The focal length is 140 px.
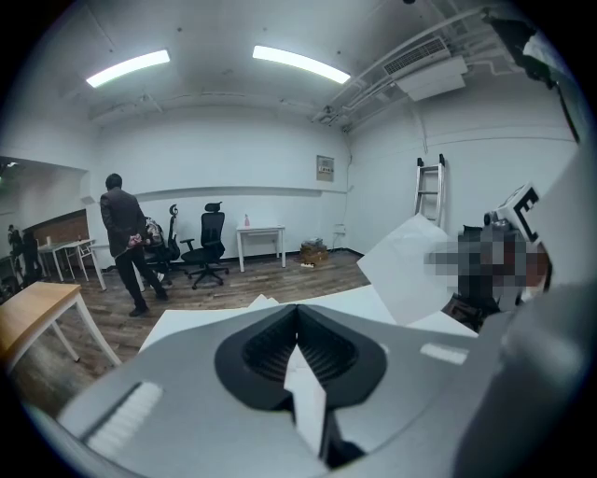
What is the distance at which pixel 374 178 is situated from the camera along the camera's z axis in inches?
83.85

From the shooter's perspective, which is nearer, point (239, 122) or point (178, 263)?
point (239, 122)

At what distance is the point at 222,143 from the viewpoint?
1840mm

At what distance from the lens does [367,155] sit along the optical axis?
216.4 cm

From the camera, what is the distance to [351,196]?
8.835 feet

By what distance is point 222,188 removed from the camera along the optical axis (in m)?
2.07

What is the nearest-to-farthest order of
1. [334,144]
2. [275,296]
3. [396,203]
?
[275,296] → [396,203] → [334,144]

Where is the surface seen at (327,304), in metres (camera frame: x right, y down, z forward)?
(0.111, 0.211, 0.414)

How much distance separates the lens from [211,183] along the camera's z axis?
6.387ft

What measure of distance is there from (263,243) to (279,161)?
147.3cm

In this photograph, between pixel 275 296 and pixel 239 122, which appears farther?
pixel 239 122

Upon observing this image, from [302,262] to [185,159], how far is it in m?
2.59

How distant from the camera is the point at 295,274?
2.01 metres

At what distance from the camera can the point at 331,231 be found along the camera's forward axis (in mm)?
2885

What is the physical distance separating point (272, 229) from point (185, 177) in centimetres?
162.7

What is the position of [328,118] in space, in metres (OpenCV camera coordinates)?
(0.664, -2.221, 2.081)

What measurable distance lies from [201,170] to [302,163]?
1.71m

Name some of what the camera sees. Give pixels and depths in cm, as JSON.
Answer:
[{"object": "held tissue", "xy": [410, 258], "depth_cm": 17.9}]
